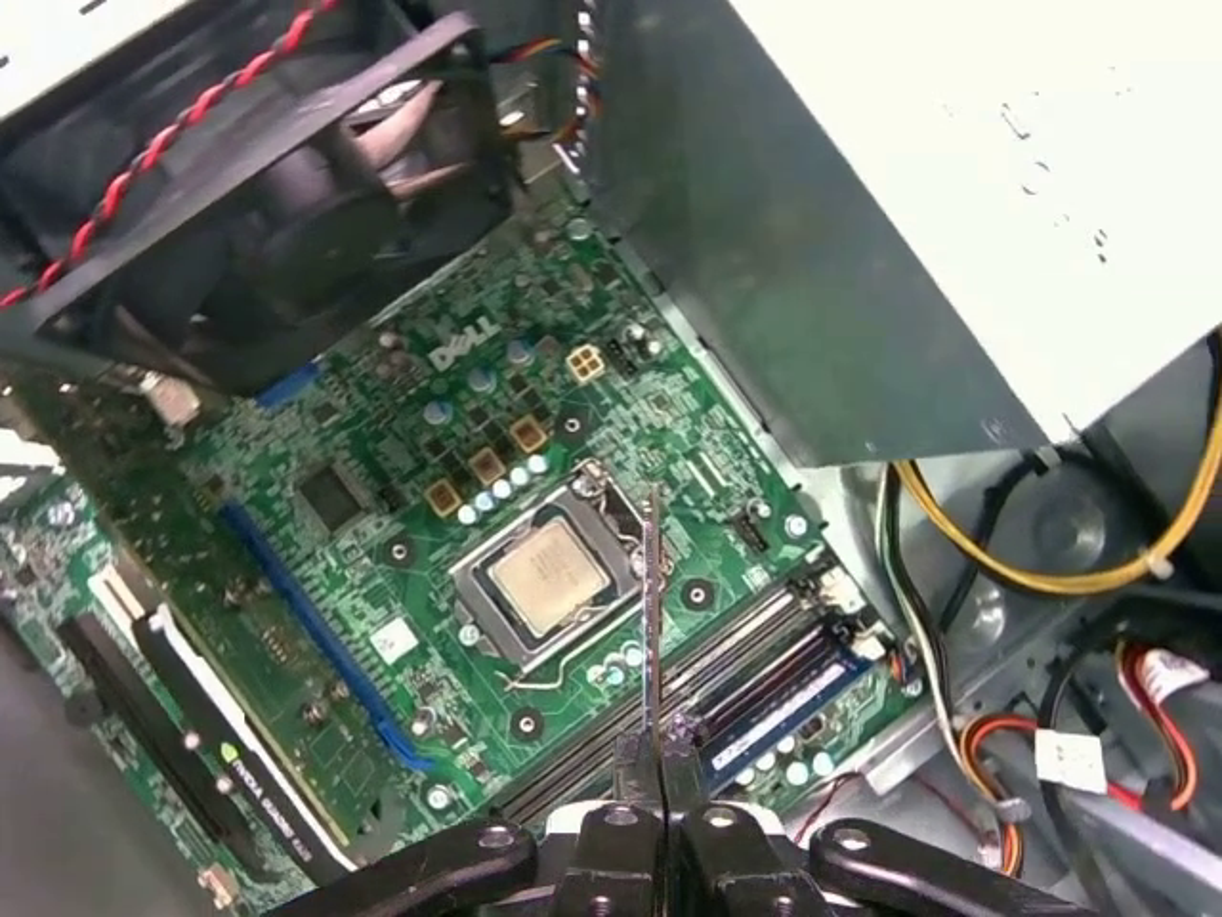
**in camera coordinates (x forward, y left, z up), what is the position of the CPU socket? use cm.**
[26.1, 2.1, -3.9]

